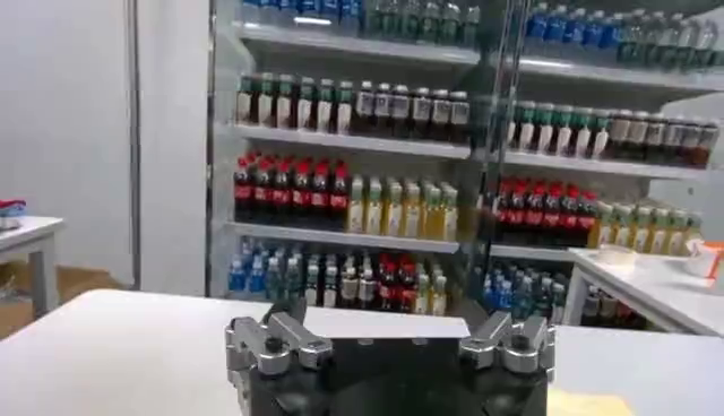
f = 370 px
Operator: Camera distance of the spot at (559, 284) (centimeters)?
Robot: The depth is 151 centimeters.
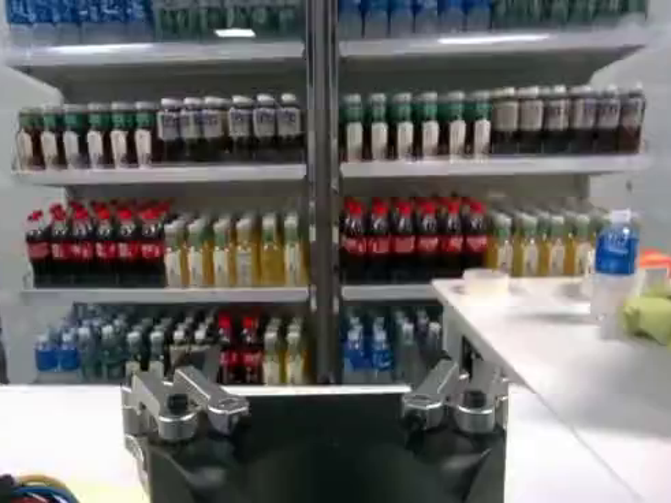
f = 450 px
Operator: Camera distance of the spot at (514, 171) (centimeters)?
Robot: The depth is 134 centimeters.
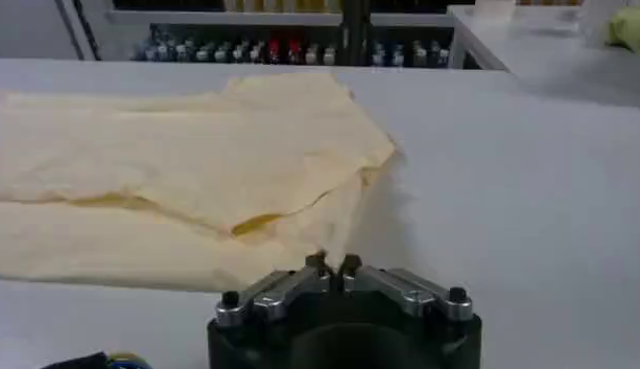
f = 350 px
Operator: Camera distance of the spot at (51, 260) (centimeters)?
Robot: The depth is 26 centimeters.
